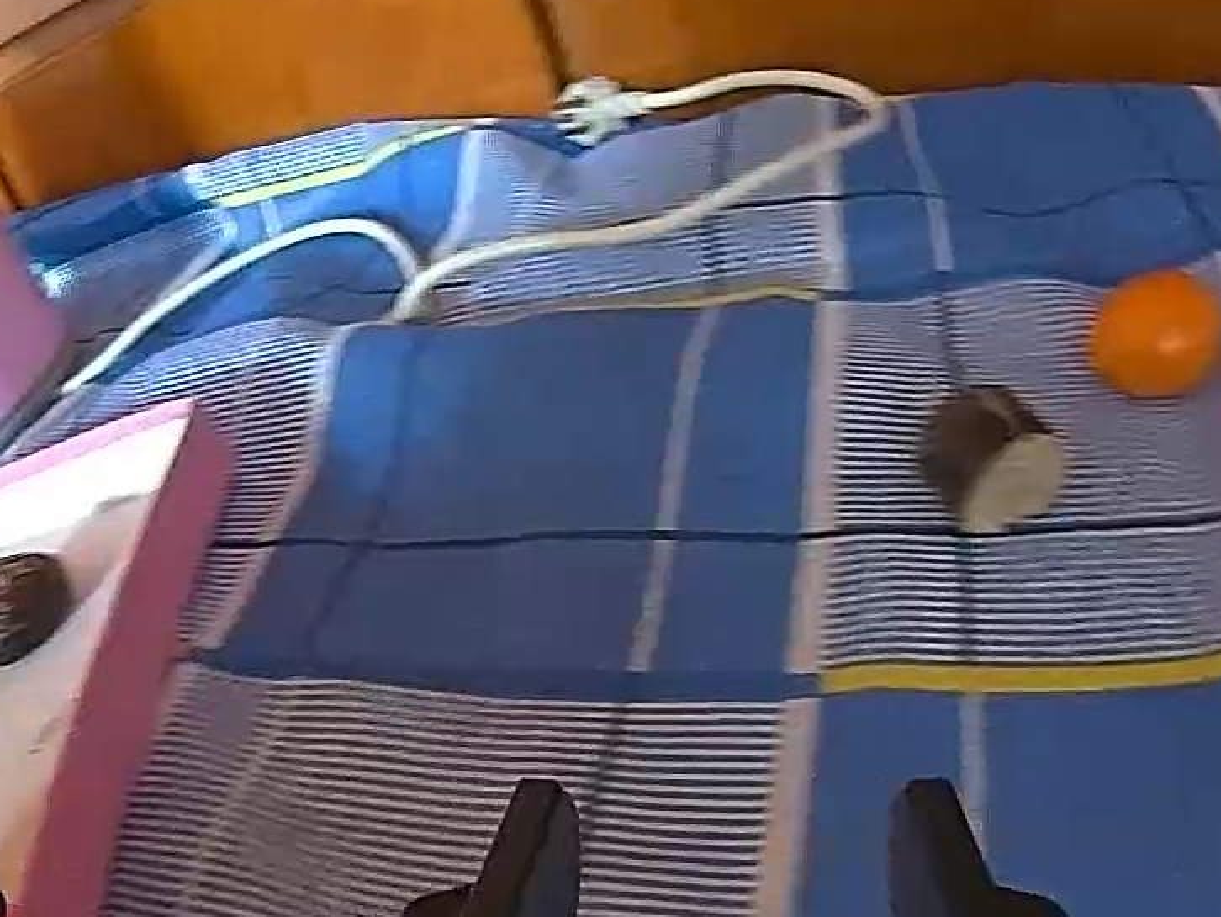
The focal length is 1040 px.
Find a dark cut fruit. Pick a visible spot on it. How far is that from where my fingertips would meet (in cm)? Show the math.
Where the fingertips would meet: at (739, 814), depth ~ 12.9 cm
Dark cut fruit: at (989, 460), depth ~ 23.6 cm
Forward = object depth - fingertip depth = 23.6 - 12.9 = 10.7 cm
Right of the fingertips ~ 5.9 cm
Down from the fingertips ~ -5.3 cm
Total distance = sqrt(forward**2 + right**2 + down**2) = sqrt(10.7**2 + 5.9**2 + (-5.3)**2) = 13.3 cm
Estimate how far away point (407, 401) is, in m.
0.33
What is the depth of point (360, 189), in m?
0.47
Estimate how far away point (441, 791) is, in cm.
22.4
